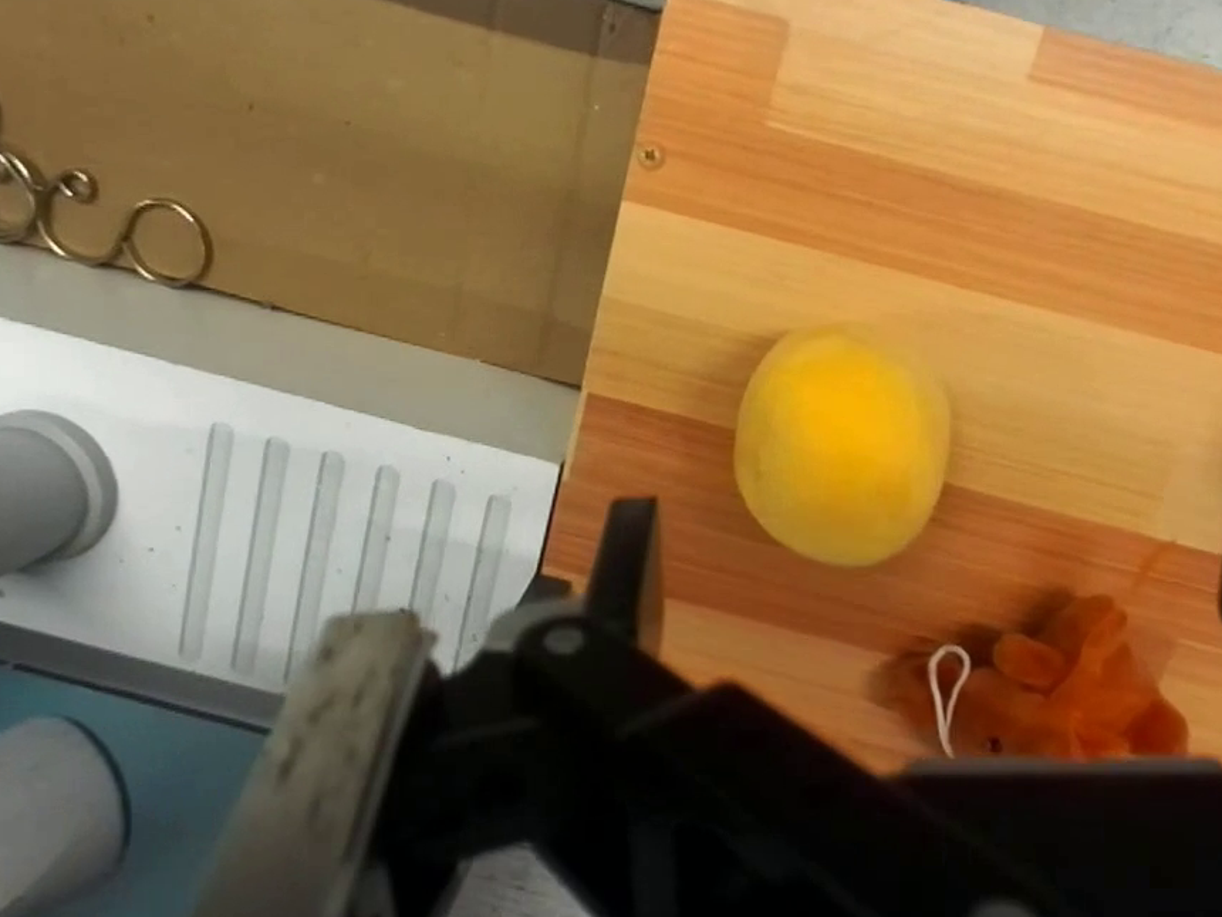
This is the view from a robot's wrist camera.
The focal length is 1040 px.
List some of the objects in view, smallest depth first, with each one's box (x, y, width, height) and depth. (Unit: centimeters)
yellow ball: [735, 327, 216, 239]; 27.8 cm
orange plush toy: [884, 597, 304, 162]; 30.3 cm
brass ring hook: [34, 169, 87, 97]; 41.6 cm

